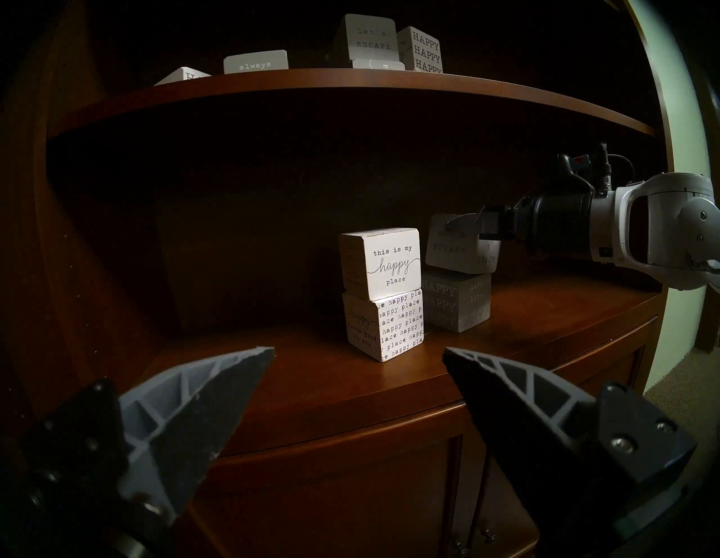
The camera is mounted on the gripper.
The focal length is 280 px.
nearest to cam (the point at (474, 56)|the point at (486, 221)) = point at (486, 221)
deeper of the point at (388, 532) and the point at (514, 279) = point at (514, 279)
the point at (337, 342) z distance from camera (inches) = 15
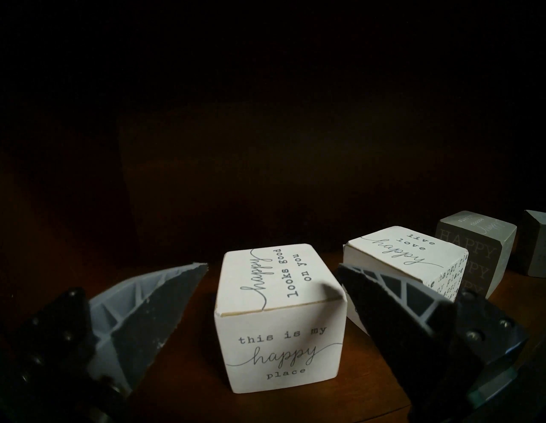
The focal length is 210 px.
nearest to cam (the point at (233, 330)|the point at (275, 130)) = point at (233, 330)
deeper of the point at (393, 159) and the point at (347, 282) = point at (393, 159)
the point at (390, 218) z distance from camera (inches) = 15
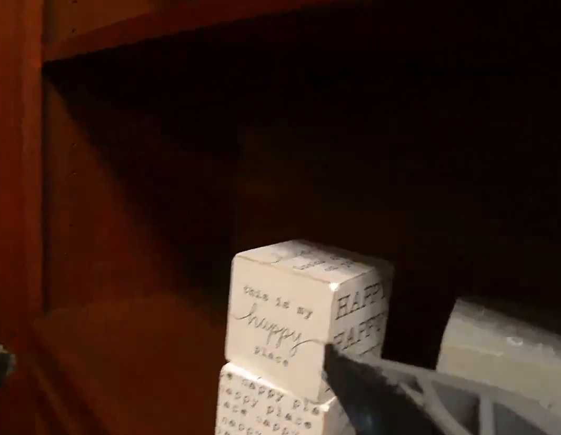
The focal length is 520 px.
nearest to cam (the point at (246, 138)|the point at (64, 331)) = point at (64, 331)
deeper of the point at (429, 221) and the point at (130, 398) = point at (429, 221)
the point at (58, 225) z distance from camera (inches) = 22
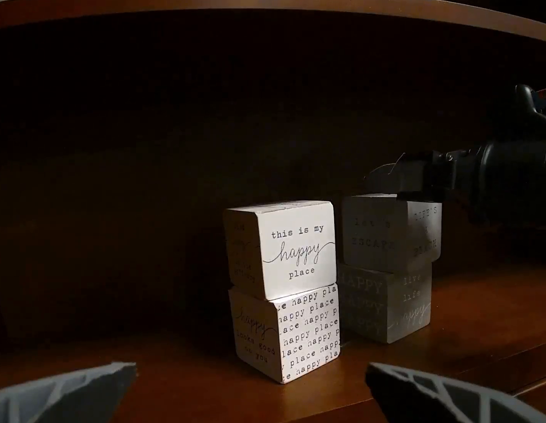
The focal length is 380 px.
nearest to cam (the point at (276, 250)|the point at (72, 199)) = point at (276, 250)
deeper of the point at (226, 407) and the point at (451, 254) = point at (451, 254)
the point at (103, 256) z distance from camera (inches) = 19
